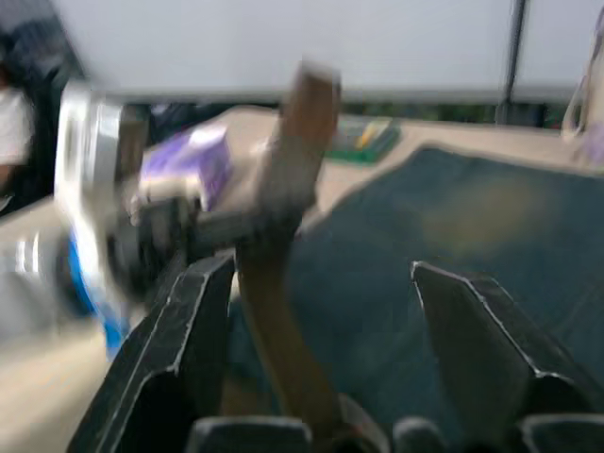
[request] Find the distance between the point at column 587, row 94 and the camera. I need it in cm.
[reply] 39.1 cm
[request] The point at column 127, row 205 or the point at column 439, row 284: which one is farther away from the camera?
[reply] the point at column 127, row 205
[request] what is distance of the point at column 323, row 267 to the camera
I need it in cm.
[reply] 36.4 cm
[request] Is the point at column 171, row 355 nearer to the camera than the point at column 289, row 170, or the other way round?
[reply] the point at column 171, row 355
[request] Please tell me the depth of the point at column 525, row 88 as seen from the camera. I need it in cm.
[reply] 65.1 cm
[request] Now find how far the point at column 289, row 170 is from the point at column 525, row 88. I need it in cm.
[reply] 64.7 cm
